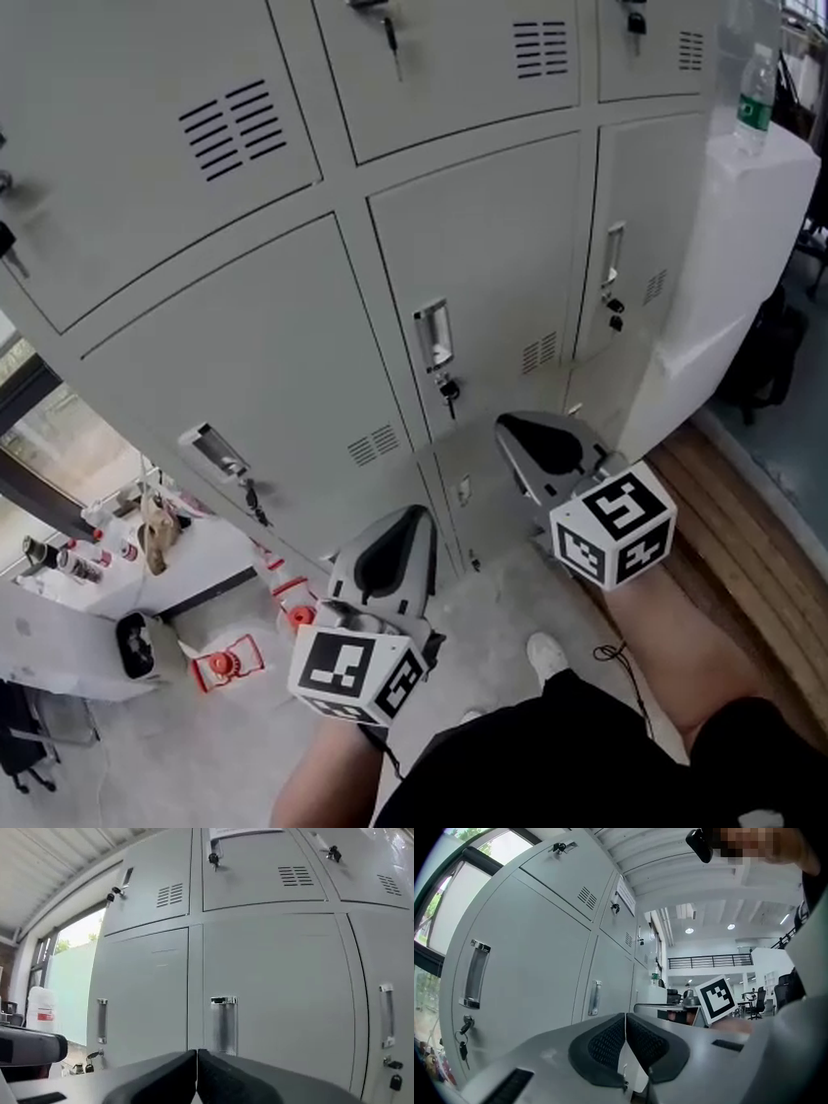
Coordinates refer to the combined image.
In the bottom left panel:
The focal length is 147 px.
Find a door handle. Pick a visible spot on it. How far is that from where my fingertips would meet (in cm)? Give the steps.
Where the fingertips would meet: at (190, 1046), depth ≈ 10.7 cm
Door handle: at (221, 1024), depth ≈ 23.4 cm
Ahead = object depth - fingertip depth = 23.4 - 10.7 = 12.7 cm
Right of the fingertips ≈ 4.3 cm
Down from the fingertips ≈ 2.5 cm
Straight-line distance = sqrt(ahead^2 + right^2 + down^2) = sqrt(12.7^2 + 4.3^2 + 2.5^2) = 13.6 cm
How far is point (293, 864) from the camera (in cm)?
25.6
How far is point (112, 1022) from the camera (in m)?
0.299
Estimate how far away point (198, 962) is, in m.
0.270
